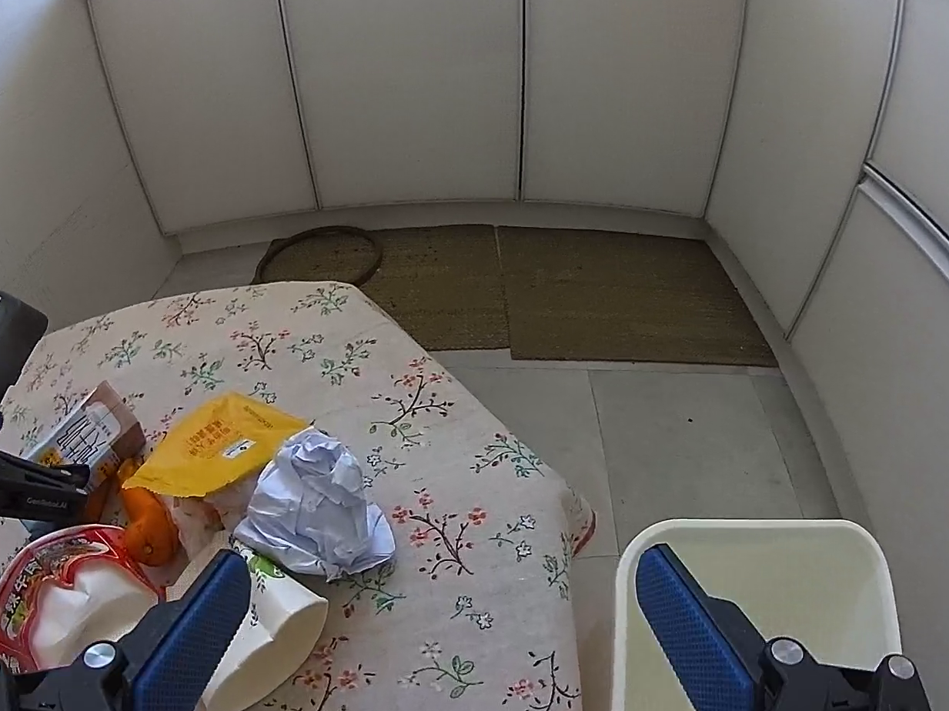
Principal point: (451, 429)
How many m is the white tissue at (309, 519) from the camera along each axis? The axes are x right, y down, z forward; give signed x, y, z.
(-0.066, 0.048, 0.226)
